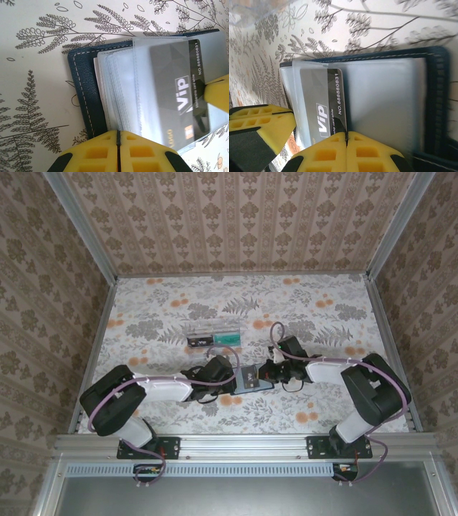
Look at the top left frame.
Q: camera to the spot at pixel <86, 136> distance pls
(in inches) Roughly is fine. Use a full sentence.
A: The spot at pixel <86, 136> lies at roughly 4 inches from the camera.
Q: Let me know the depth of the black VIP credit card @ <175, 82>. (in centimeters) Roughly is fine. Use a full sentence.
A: The range from the camera to the black VIP credit card @ <175, 82> is 11 centimeters.
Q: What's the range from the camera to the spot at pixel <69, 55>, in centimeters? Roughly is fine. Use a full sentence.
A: From the viewpoint of this photo, the spot at pixel <69, 55> is 8 centimeters away.
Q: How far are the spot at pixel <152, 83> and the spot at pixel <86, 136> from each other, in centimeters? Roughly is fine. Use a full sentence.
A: Between the spot at pixel <152, 83> and the spot at pixel <86, 136>, the distance is 6 centimeters.
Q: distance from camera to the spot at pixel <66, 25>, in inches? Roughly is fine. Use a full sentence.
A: The distance between the lens and the spot at pixel <66, 25> is 3 inches.
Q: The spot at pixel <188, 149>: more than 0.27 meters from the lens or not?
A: no
